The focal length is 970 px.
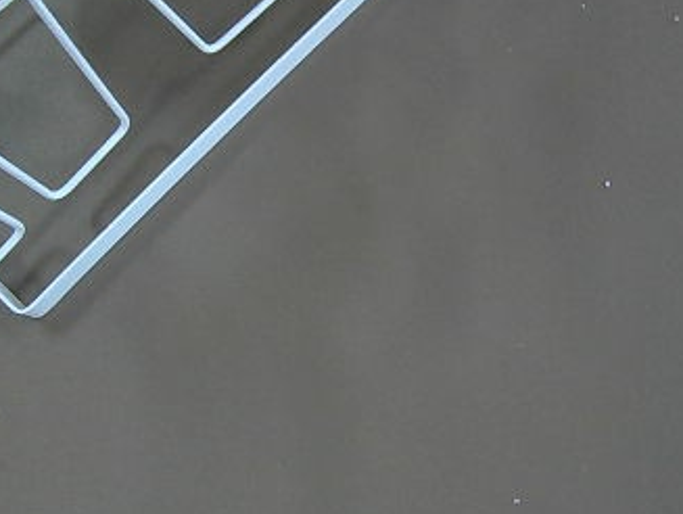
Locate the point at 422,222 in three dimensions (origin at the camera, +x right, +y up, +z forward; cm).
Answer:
(3.3, 1.4, 39.8)

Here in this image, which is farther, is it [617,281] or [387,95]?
[387,95]

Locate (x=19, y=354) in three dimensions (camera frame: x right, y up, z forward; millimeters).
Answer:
(-130, -40, 411)

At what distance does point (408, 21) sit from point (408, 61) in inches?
0.69

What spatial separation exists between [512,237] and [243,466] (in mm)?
142

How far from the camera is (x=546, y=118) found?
39.8 centimetres

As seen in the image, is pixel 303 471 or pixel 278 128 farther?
pixel 278 128

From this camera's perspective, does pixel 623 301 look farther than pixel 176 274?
No

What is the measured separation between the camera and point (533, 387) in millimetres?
379

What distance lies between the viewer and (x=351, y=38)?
416 mm

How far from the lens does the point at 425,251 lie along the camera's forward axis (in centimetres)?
39.5

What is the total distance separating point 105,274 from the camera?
41.2 centimetres

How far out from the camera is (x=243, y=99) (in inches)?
16.37

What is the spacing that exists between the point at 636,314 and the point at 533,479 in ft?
0.253

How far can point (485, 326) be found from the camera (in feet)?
1.268

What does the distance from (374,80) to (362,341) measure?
0.362 ft

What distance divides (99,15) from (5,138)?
0.216 feet

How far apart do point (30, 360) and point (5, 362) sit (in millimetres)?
10

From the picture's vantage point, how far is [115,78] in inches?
16.82

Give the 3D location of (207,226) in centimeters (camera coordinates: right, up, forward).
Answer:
(-5.5, 1.2, 41.0)

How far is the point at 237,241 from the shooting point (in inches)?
16.03
